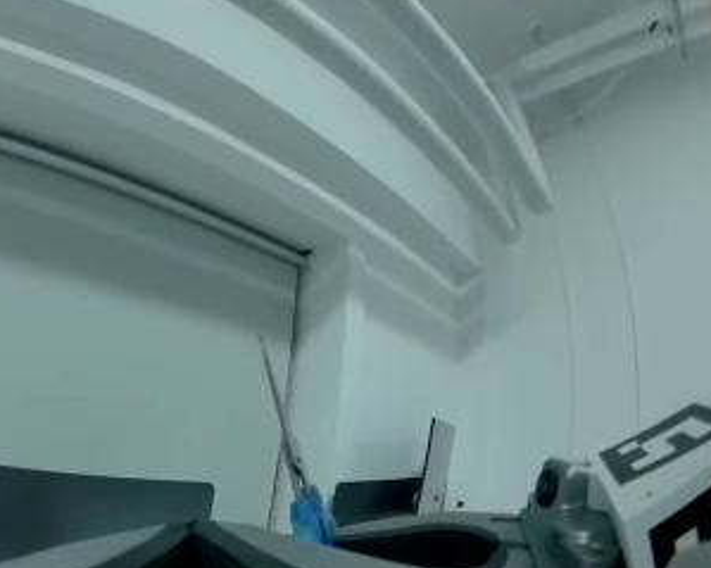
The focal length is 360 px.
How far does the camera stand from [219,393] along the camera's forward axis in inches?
38.95

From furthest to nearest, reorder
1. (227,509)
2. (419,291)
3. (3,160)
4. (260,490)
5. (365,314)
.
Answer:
(419,291)
(365,314)
(260,490)
(227,509)
(3,160)

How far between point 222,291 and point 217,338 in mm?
159

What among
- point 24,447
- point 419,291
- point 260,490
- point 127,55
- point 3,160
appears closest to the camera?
point 24,447

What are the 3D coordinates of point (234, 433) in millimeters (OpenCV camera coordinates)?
(-347, 460, 995)

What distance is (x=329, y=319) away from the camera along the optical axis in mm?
1260

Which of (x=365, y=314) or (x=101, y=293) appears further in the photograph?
(x=365, y=314)

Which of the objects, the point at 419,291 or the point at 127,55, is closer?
the point at 127,55

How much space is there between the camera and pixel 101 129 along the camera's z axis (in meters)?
0.737

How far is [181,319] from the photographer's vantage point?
948mm

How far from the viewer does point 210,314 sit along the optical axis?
1033 mm

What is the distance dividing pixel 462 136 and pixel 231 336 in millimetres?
1688

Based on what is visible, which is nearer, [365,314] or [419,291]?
[365,314]

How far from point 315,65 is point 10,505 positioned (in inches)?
62.75

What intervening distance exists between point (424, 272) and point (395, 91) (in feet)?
3.160

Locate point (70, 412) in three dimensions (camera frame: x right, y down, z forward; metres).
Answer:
(-0.657, 0.299, 0.625)

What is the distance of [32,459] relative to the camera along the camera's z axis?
1.697 feet

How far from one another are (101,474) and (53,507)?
0.309 m

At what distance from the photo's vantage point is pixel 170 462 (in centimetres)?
80.3

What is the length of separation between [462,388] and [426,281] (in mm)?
605

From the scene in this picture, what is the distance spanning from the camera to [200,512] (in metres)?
0.600

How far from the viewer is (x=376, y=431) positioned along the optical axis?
4.298 ft

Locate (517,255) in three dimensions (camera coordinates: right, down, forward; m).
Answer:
(0.889, -0.167, 2.109)
